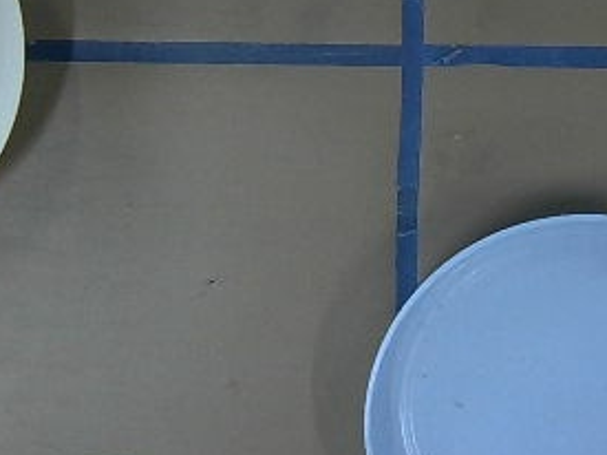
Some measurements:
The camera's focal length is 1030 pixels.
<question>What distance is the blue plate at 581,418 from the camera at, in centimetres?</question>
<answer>Roughly 49.9 centimetres from the viewpoint.</answer>
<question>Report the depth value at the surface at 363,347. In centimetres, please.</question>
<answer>I'd say 50.3 centimetres.</answer>
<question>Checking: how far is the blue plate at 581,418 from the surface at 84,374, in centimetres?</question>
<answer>I get 24.1 centimetres.</answer>
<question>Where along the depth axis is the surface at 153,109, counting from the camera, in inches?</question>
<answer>I'd estimate 18.9 inches.</answer>
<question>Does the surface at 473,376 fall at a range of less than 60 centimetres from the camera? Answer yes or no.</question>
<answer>yes</answer>
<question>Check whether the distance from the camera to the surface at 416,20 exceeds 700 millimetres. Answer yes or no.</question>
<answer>no</answer>
